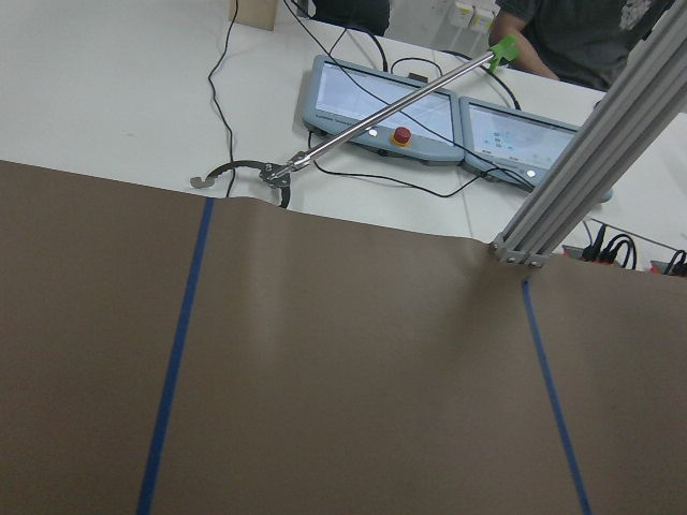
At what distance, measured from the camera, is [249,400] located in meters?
0.459

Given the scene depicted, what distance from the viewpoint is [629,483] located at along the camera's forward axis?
0.502 metres

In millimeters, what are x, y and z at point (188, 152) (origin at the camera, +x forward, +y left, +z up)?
(775, 242, 167)

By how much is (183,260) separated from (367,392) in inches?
9.38

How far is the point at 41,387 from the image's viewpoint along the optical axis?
42.3cm

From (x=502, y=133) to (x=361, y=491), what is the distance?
30.02 inches

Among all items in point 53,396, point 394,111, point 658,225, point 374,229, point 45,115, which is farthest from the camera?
point 658,225

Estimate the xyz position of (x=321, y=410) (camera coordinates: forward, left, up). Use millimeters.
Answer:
(471, 21, -142)

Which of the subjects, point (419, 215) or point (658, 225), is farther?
point (658, 225)

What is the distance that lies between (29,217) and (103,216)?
7.1 cm

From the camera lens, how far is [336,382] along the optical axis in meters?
0.491

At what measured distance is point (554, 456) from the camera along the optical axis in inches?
19.71

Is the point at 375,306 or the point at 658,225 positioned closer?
the point at 375,306

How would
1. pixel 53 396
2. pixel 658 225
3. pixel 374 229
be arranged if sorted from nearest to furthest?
pixel 53 396, pixel 374 229, pixel 658 225

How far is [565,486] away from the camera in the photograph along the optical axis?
0.484 meters

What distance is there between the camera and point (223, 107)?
0.861m

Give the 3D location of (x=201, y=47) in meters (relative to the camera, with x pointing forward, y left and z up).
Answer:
(0.948, 0.271, 0.404)

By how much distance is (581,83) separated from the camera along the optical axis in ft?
5.020

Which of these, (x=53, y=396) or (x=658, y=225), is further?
(x=658, y=225)

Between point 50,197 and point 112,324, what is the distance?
0.573ft

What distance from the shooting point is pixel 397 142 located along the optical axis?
86.5 centimetres

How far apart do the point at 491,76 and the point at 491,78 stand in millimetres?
11

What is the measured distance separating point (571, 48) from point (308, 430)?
4.856 ft
